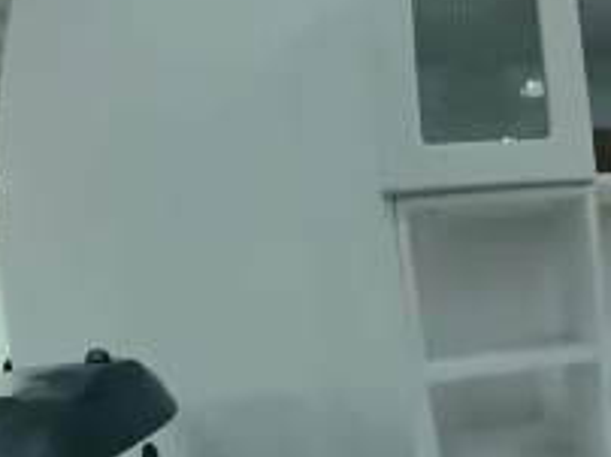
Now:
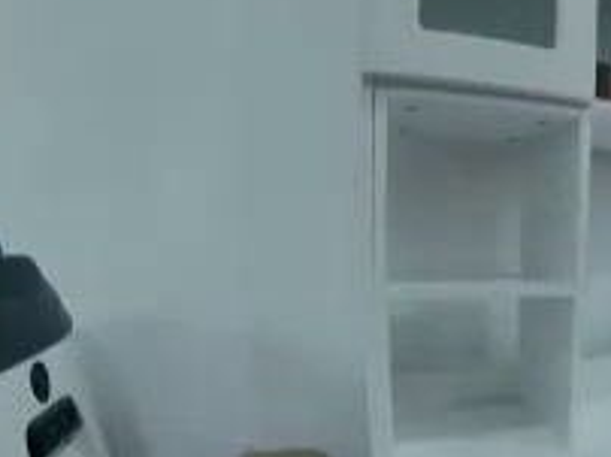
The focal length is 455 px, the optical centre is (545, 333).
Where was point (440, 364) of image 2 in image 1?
[500, 422]
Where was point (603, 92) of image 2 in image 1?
[606, 165]
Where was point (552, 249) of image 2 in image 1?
[581, 314]
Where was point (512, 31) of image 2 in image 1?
[508, 129]
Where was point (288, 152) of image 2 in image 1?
[348, 246]
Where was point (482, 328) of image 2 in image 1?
[534, 387]
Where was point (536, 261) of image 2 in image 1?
[575, 323]
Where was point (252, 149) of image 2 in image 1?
[317, 246]
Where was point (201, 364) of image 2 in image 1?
[291, 432]
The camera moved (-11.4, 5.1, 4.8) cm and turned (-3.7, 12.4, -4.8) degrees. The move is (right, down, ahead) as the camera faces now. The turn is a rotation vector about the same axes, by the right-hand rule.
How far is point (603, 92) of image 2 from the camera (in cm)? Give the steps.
Match in image 1: (606, 165)
Lens distortion: too large to triangulate
Estimated depth ~ 67.8 cm
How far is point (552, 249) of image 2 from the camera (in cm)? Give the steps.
Match in image 1: (581, 314)
Lens distortion: small
With the camera's turn undone = (581, 314) rotated by (3.7, -12.4, 4.8) degrees = (485, 283)
Shift in x = 485 - 552 = -67 px
Pixels from centre = 485 - 545 = -60 px
Depth = (focal length * move right - pixels from centre * move ahead) / shift = (455 * (-11.4) - (-60) * 4.8) / (-67) = (-5187 - (-288)) / (-67) = -4899 / (-67) = 73.1 cm
